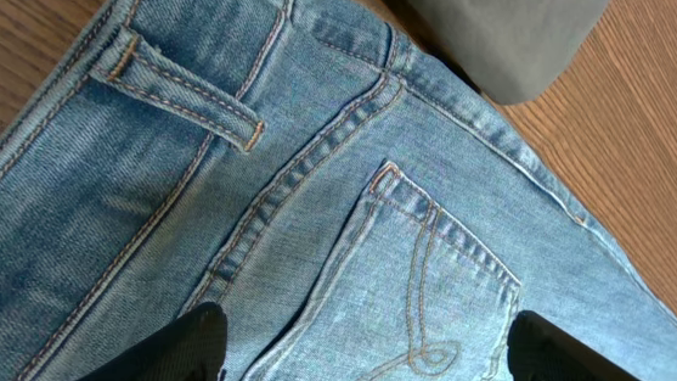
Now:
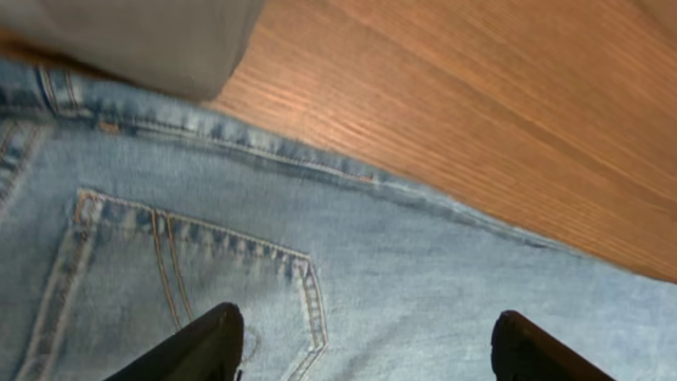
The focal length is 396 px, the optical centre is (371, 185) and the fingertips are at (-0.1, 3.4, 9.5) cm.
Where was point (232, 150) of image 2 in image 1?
[504, 159]
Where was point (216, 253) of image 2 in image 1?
[460, 259]
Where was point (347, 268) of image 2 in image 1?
[538, 303]
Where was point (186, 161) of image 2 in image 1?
[481, 160]
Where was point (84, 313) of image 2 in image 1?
[342, 286]
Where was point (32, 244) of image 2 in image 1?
[332, 203]
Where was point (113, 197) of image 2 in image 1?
[408, 177]
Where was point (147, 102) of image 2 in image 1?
[456, 89]
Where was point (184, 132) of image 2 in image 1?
[469, 127]
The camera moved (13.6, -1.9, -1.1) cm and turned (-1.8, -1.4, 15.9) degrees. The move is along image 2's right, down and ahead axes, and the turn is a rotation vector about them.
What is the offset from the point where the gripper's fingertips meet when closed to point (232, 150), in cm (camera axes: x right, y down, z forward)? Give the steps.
Match in image 1: (504, 159)
Lens distortion: small
Without the rotation = (504, 159) rotated by (1.8, 1.4, -15.9) degrees = (501, 109)
Disparity in x = 501 - 232 = 269 px
Pixels from centre = 501 - 371 = 130 px
Depth = (focal length * move right - pixels from centre * move ahead) / disparity = (396 * 13.6 - 130 * (-1.1)) / 269 = (5385.6 - (-143)) / 269 = 5528.6 / 269 = 20.6 cm
Right of the camera = (x - centre x) * depth / focal length = (232 - 371) * 20.6 / 396 = -7.2 cm
Down from the camera = (y - centre y) * depth / focal length = (150 - 185) * 20.6 / 396 = -1.8 cm
Offset = (right, down, depth) - fingertips = (-7.2, -1.8, 20.6) - (-0.1, 3.4, 9.5) = (-7.1, -5.2, 11.1) cm
Is that point where the fingertips would close? no
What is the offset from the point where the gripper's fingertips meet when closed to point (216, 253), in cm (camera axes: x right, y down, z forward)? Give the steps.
Match in image 1: (460, 259)
Lens distortion: small
Without the rotation = (460, 259) rotated by (1.8, 1.4, -15.9) degrees = (485, 218)
Disparity in x = 485 - 216 = 269 px
Pixels from centre = 485 - 371 = 114 px
Depth = (focal length * move right - pixels from centre * move ahead) / disparity = (396 * 13.6 - 114 * (-1.1)) / 269 = (5385.6 - (-125.4)) / 269 = 5511 / 269 = 20.5 cm
Right of the camera = (x - centre x) * depth / focal length = (216 - 371) * 20.5 / 396 = -8.0 cm
Down from the camera = (y - centre y) * depth / focal length = (253 - 185) * 20.5 / 396 = 3.5 cm
Offset = (right, down, depth) - fingertips = (-8.0, 3.5, 20.5) - (-0.1, 3.4, 9.5) = (-7.9, 0.1, 11.0) cm
Is that point where the fingertips would close? no
